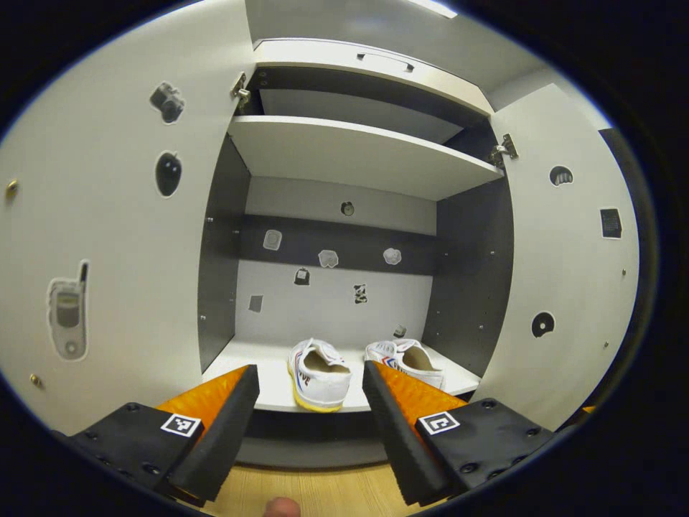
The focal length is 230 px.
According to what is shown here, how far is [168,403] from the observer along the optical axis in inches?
2.54

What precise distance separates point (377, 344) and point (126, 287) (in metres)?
0.41

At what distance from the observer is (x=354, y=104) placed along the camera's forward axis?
38.5 cm

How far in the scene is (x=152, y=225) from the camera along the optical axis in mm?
124

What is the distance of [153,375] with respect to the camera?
11.7cm

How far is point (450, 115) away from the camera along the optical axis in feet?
1.21

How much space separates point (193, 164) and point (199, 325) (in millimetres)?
242

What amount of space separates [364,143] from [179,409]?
0.41m

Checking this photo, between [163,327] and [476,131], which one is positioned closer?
[163,327]

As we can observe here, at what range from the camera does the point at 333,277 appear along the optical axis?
52.5cm

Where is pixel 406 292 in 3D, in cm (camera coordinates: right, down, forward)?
(16.0, 9.7, 56.6)

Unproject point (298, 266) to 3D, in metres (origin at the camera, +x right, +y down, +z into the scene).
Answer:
(-0.103, 0.019, 0.506)

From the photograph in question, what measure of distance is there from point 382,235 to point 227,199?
355 mm

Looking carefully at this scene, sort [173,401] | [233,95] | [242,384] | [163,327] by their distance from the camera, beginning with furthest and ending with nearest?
[233,95]
[163,327]
[242,384]
[173,401]

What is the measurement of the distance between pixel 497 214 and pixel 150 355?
538mm

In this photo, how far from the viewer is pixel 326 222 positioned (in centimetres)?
51.2

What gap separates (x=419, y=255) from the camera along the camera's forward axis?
566 mm

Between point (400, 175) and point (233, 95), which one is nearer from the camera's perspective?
point (233, 95)

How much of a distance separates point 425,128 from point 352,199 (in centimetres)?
27.6

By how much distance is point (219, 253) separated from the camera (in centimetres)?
34.4

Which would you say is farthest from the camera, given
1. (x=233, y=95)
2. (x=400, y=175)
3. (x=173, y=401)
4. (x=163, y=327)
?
(x=400, y=175)

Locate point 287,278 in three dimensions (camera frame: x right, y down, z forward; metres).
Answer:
(-0.127, 0.053, 0.503)

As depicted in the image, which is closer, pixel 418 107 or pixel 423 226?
pixel 418 107
